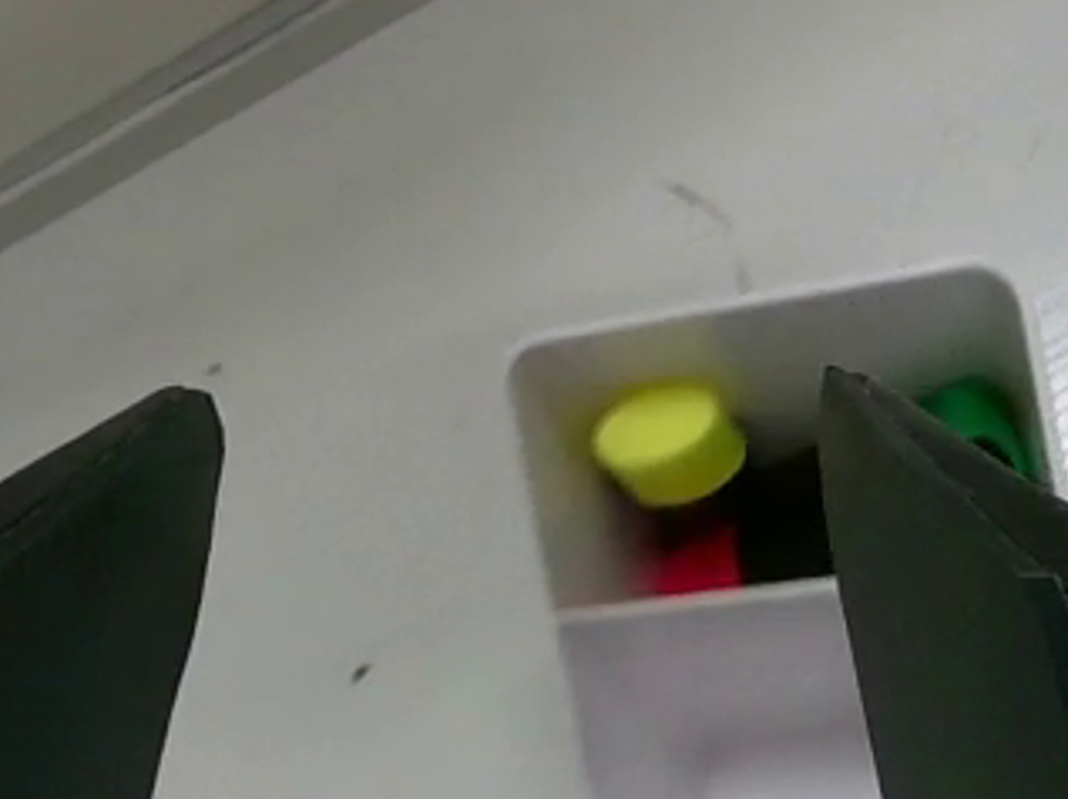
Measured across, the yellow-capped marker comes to 1.0 in.
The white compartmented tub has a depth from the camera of 12.0 in.
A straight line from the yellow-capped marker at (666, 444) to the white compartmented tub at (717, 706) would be 3.3 in long.
